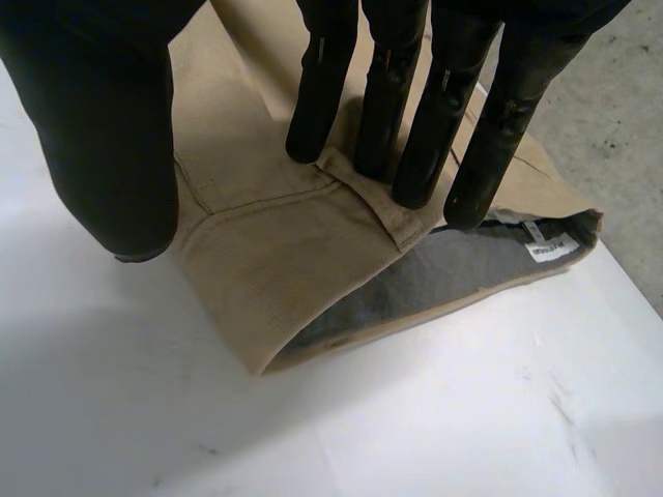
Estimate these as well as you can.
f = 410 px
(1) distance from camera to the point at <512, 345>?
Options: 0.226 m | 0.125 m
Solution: 0.226 m
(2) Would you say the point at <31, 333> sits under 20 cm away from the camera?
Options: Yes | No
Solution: Yes
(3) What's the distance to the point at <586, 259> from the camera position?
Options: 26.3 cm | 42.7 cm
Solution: 42.7 cm
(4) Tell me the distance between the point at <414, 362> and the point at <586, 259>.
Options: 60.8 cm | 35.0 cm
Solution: 35.0 cm
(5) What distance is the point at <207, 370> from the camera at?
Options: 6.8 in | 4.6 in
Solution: 4.6 in
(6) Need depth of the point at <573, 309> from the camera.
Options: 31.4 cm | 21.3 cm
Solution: 31.4 cm
